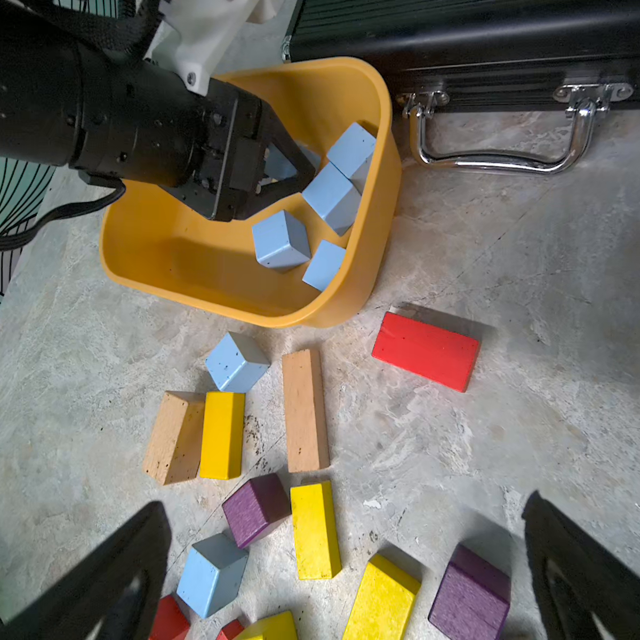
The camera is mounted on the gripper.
What gripper opening do I need for the blue cube in cm? No need to be exact.
=> Best guess: 4 cm.
Need the closer of the black ribbed case and the blue cube to the camera.
=> The black ribbed case is closer.
What's the z-distance of the mustard-yellow plastic tray from the camera in cm? No need to be exact.
=> Around 21 cm.
camera to the small matte sky-blue building blocks distance pls
In cm, please. No need to be exact.
=> It's about 25 cm away.
